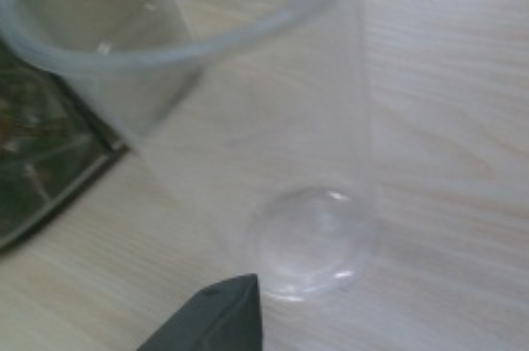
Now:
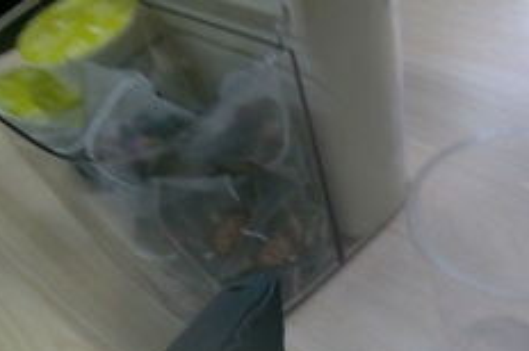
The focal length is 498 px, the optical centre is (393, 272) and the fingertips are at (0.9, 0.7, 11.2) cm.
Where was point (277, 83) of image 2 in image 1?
out of view
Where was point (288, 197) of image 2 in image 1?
out of view
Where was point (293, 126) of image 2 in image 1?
out of view
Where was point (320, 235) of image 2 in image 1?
[51, 115]
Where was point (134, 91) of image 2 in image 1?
out of view
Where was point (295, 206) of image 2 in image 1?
out of view
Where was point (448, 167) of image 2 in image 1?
out of view
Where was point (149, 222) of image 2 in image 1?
out of view
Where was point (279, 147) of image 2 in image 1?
out of view
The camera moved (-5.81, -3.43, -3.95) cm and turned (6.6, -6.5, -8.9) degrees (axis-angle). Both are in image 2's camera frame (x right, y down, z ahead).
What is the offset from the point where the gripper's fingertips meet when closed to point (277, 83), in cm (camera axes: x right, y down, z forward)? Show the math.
Match in image 1: out of view, so can't triangulate
Depth: about 17.7 cm
Right of the camera = (x - centre x) * depth / focal length = (277 - 393) * 17.7 / 498 = -4.1 cm
Down from the camera = (y - centre y) * depth / focal length = (83 - 272) * 17.7 / 498 = -6.7 cm
Offset = (right, down, depth) - fingertips = (-4.1, -6.7, 17.7) - (0.9, 0.7, 11.2) = (-5.0, -7.4, 6.5) cm
Between the fingers? no
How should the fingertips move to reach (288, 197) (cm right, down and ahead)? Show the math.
Match in image 1: out of view, so can't triangulate
Depth: about 20.7 cm
Right of the camera = (x - centre x) * depth / focal length = (288 - 393) * 20.7 / 498 = -4.4 cm
Down from the camera = (y - centre y) * depth / focal length = (197 - 272) * 20.7 / 498 = -3.1 cm
Offset = (right, down, depth) - fingertips = (-4.4, -3.1, 20.7) - (0.9, 0.7, 11.2) = (-5.3, -3.8, 9.5) cm
Between the fingers? no
